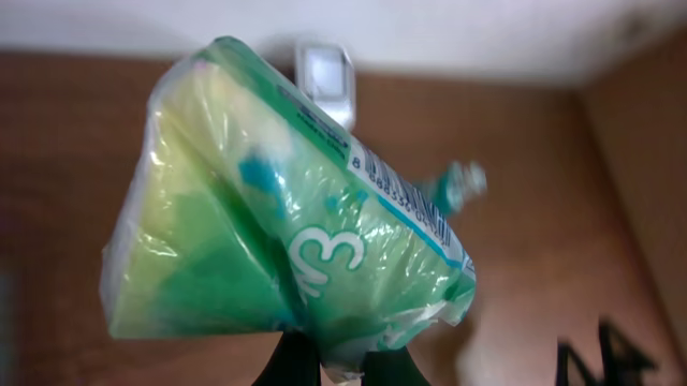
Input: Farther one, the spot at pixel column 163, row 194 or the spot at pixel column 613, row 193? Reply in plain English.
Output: Out of the spot at pixel column 163, row 194 and the spot at pixel column 613, row 193, the one further from the camera is the spot at pixel column 613, row 193.
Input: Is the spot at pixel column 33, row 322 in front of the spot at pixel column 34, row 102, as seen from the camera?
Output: Yes
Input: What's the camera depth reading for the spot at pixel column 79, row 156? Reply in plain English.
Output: As far as I can tell, the spot at pixel column 79, row 156 is 446 mm from the camera.
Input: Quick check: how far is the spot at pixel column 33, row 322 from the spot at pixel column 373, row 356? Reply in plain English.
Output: In the real scene, the spot at pixel column 33, row 322 and the spot at pixel column 373, row 356 are separated by 486 mm, point to point.
